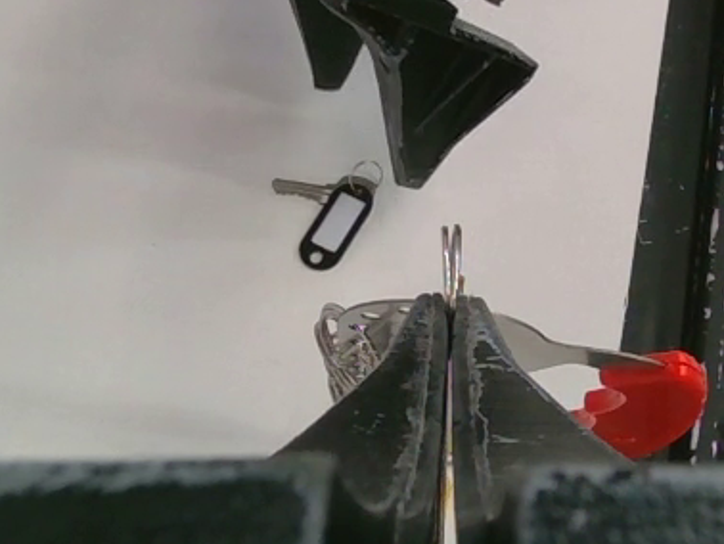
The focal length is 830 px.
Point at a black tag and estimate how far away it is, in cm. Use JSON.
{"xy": [345, 207], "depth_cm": 41.0}
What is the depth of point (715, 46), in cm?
45.9
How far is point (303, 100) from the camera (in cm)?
44.4
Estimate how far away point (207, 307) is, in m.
0.39
